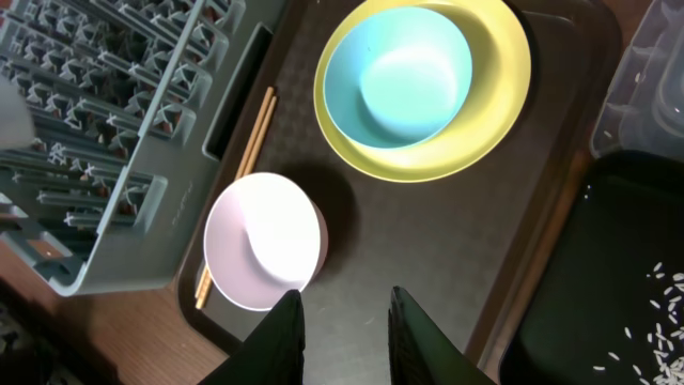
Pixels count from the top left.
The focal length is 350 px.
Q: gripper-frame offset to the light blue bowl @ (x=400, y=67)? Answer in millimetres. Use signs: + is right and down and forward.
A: [55, -42, 266]
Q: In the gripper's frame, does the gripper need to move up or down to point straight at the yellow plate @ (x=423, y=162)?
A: down
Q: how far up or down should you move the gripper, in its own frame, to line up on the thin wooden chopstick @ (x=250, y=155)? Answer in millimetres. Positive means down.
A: 47
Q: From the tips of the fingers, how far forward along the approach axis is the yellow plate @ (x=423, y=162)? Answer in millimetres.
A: 209
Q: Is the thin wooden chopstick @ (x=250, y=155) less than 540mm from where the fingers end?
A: Yes.
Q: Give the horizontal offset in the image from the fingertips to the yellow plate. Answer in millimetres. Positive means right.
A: 71
